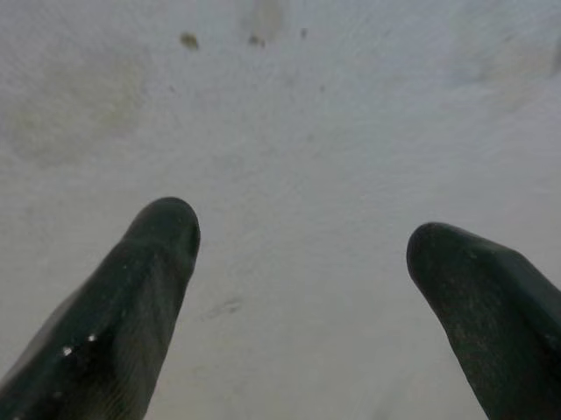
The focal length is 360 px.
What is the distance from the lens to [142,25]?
0.16 m

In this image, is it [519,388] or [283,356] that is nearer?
[519,388]

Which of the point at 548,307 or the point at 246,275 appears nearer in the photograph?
the point at 548,307

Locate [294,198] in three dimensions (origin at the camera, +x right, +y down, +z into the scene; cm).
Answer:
(0.9, -0.8, 23.4)

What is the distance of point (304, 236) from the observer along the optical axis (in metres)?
0.25

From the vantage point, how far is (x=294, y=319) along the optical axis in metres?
0.30

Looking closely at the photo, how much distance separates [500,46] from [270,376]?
0.31m

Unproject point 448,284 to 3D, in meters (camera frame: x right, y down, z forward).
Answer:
(0.040, 0.018, 0.085)

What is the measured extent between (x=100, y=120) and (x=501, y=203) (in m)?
0.30

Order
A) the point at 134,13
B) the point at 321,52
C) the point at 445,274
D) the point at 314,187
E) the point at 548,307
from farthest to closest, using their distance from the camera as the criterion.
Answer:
the point at 314,187, the point at 321,52, the point at 134,13, the point at 445,274, the point at 548,307

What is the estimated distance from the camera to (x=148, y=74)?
173mm

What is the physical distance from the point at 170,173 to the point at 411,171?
0.16 meters

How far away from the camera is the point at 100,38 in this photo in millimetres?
159

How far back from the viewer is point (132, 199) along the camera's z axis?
0.667 ft

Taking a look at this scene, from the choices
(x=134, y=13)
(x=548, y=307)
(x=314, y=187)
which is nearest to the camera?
(x=548, y=307)

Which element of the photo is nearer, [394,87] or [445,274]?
[445,274]

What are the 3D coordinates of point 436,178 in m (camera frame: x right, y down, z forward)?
(0.113, -0.023, 0.260)

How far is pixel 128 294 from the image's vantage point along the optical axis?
0.06 m

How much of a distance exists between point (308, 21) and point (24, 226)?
0.18 metres

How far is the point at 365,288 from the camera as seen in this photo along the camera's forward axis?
30.1 centimetres

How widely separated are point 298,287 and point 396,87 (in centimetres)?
15.8

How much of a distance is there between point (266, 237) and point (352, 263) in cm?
8.0

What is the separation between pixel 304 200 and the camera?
0.24 m
